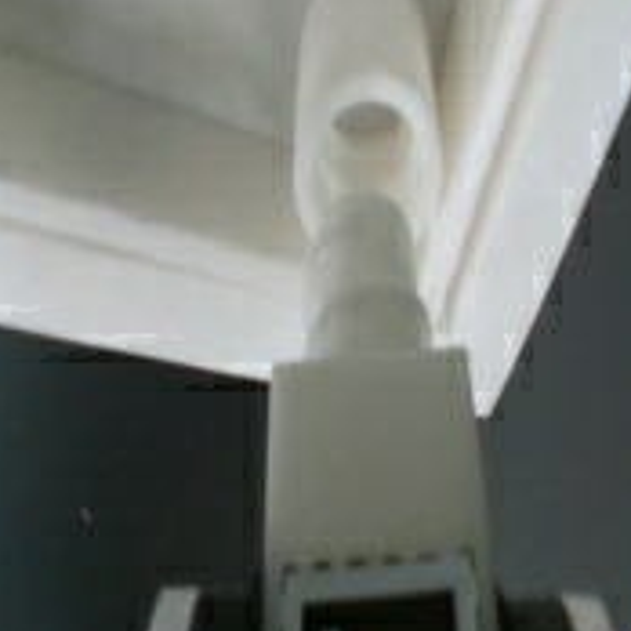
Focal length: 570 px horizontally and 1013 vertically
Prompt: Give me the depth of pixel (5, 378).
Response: 200 millimeters

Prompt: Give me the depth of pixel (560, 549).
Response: 252 millimeters

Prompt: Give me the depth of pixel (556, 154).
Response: 124 millimeters

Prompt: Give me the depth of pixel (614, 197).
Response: 166 millimeters

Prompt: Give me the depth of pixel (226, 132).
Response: 148 millimeters

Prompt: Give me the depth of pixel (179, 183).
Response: 139 millimeters

